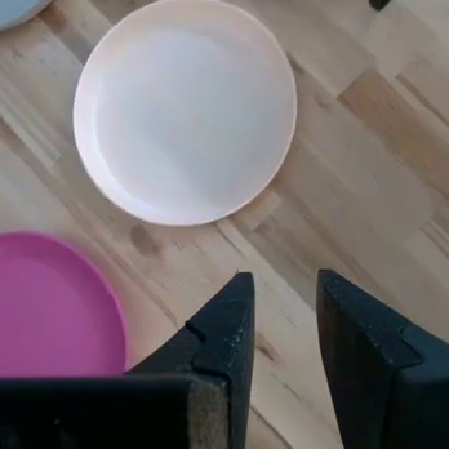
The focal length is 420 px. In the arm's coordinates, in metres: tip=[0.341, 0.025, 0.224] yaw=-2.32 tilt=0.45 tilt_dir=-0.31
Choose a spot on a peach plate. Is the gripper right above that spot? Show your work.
Peach plate: at (185, 107)
Spot straight below the gripper: (318, 254)
Offset right in the picture ≈ -0.112 m
Offset up in the picture ≈ 0.124 m
Picture right, in the arm's axes = (cos(yaw), sin(yaw)) = (cos(-2.32), sin(-2.32)) = (-0.681, -0.732)
Picture up, in the arm's axes = (-sin(yaw), cos(yaw)) = (0.732, -0.681)
Move = offset right × picture right + offset up × picture up = -0.112 × (-0.681, -0.732) + 0.124 × (0.732, -0.681) = (0.167, -0.002) m
Target = tip + move = (0.341, 0.025) + (0.167, -0.002) = (0.508, 0.023) m
Distance to move = √(0.167² + (-0.002)²) = 0.167 m
Lined up (within 0.02 m)? 0.167 ≥ 0.02, so no
